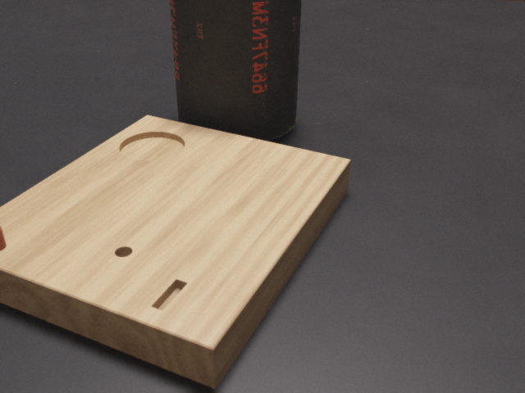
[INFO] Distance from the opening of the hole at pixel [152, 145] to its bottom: 0.4 cm
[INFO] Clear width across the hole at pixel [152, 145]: 3.4 cm
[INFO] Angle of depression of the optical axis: 32°
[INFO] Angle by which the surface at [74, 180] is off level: 0°
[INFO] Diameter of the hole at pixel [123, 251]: 0.7 cm
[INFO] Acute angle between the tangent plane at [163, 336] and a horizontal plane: 90°
